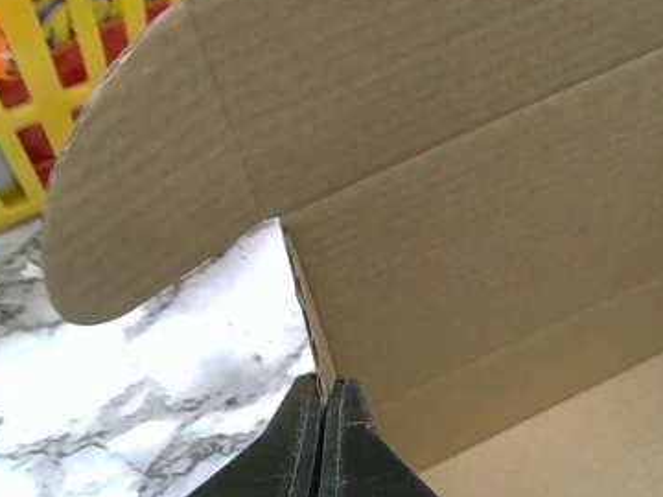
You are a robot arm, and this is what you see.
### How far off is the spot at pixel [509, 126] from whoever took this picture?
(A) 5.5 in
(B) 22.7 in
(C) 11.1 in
A

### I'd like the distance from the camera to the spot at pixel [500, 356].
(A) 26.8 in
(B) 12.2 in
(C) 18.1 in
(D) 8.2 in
D

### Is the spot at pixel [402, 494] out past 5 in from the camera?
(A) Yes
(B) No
B

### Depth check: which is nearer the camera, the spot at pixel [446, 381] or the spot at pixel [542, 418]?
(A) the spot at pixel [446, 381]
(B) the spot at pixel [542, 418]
A

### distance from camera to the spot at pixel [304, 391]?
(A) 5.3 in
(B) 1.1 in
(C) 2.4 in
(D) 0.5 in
A

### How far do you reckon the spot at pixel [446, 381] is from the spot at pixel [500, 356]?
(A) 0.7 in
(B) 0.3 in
A

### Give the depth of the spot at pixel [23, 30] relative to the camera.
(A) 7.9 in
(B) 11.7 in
A

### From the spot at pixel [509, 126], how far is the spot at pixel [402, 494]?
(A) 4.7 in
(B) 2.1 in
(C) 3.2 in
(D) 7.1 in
C

